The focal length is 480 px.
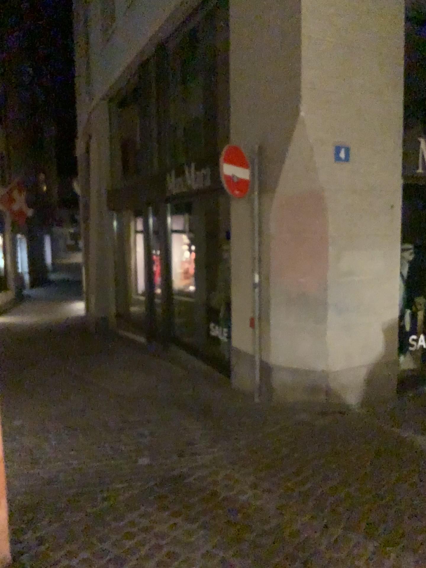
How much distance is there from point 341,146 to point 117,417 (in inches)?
134

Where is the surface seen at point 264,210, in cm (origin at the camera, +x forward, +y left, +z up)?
(488, -53, 68)

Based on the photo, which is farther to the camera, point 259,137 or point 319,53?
point 259,137

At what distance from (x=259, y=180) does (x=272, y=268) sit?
0.93 metres

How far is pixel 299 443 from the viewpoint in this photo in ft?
12.9

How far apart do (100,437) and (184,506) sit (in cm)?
141

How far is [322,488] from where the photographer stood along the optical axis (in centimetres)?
324

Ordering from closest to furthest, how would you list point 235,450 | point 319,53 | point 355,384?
point 235,450, point 319,53, point 355,384

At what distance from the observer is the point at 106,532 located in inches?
106

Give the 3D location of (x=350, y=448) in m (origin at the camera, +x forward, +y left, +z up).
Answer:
(3.86, -1.11, -1.37)

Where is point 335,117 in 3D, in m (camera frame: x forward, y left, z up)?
(4.51, -1.16, 1.50)

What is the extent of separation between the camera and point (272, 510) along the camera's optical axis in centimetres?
295

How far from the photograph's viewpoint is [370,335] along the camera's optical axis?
489 cm

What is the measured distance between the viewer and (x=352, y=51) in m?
4.48

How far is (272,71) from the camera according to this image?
456cm

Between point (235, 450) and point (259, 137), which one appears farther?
point (259, 137)

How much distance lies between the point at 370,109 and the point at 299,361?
8.43ft

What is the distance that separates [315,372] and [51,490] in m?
2.66

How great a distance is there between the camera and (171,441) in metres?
3.98

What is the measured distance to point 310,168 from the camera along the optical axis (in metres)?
4.48

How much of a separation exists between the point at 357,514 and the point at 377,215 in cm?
292

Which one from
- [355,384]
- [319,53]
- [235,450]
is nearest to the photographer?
[235,450]
